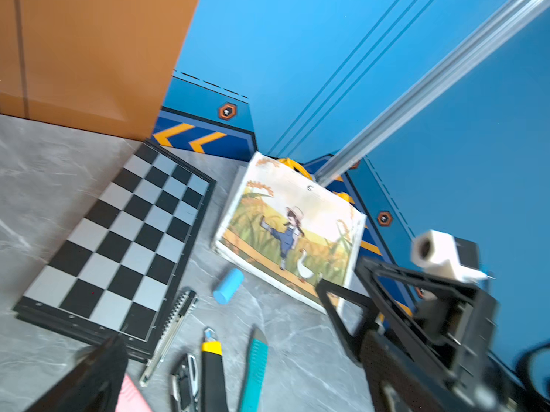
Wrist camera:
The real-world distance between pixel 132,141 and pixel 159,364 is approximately 37 centimeters.
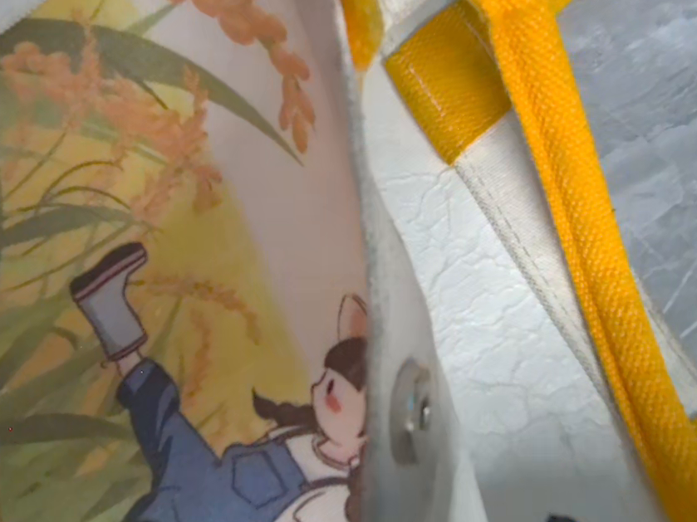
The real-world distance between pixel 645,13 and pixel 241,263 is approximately 16 centimeters.
